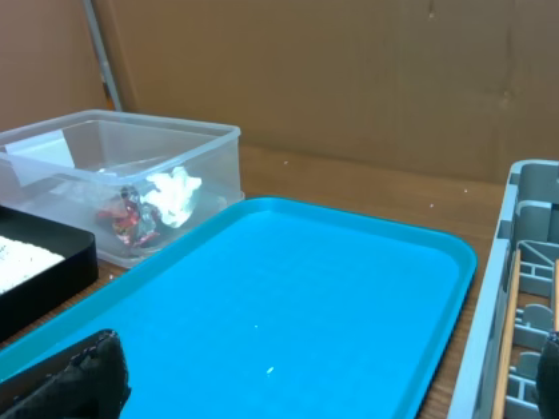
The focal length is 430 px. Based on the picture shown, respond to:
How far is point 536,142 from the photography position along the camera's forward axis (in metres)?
0.520

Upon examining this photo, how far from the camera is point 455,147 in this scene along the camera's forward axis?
58.7 centimetres

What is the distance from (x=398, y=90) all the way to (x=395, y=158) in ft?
0.344

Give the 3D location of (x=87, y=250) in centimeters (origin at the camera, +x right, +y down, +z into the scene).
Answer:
(-18.6, 4.0, 45.0)

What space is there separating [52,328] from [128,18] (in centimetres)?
71.2

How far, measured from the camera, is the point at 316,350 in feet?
1.128

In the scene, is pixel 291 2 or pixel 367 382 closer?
pixel 367 382

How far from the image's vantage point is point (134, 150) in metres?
0.686

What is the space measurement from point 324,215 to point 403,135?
207mm

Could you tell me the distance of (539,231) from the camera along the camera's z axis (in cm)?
39.7

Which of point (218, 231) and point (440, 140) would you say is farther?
point (440, 140)

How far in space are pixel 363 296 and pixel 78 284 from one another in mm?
280

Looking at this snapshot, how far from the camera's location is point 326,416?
0.290 m

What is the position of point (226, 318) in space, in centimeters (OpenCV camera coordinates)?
(-4.5, 9.5, 39.1)

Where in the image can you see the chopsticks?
(508,331)

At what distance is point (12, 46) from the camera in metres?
0.908

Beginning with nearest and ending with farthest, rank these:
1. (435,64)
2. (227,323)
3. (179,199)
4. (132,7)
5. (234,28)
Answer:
(227,323) → (179,199) → (435,64) → (234,28) → (132,7)

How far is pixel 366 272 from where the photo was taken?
42.5 centimetres
